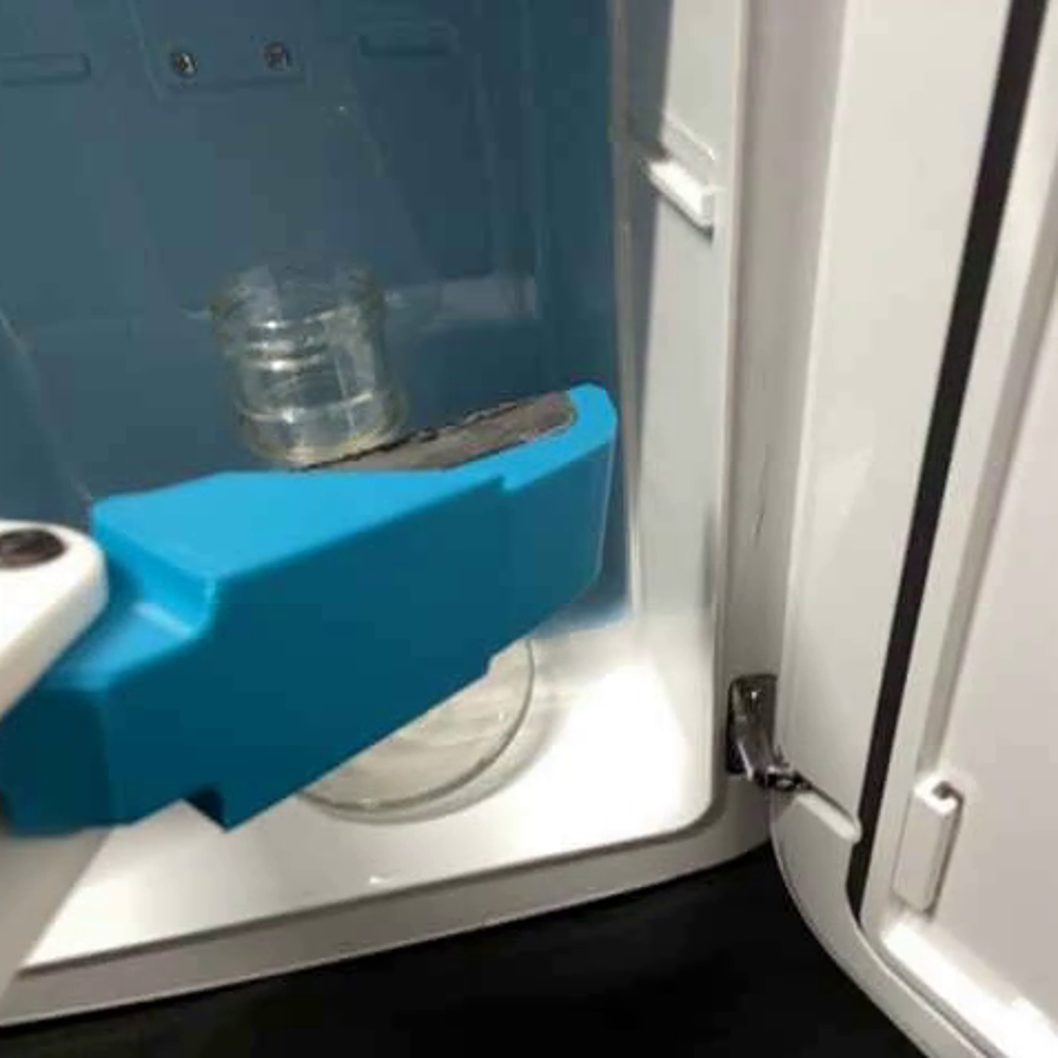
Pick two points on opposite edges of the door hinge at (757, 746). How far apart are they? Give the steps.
Real size ~ 2.7 cm
Opposite edges: (738, 680), (771, 790)
Size in pixels = sqrt((771 - 738)**2 + (790 - 680)**2) = 115 px
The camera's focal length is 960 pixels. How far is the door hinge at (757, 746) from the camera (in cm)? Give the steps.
Depth = focal length * real size / size in pixels = 960 * 2.7 / 115 = 22.5 cm
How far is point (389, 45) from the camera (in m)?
0.322
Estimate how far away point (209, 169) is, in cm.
33.2
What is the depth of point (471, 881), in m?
0.256
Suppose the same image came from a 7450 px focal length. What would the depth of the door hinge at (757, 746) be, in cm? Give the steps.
Depth = focal length * real size / size in pixels = 7450 * 2.7 / 115 = 174.9 cm
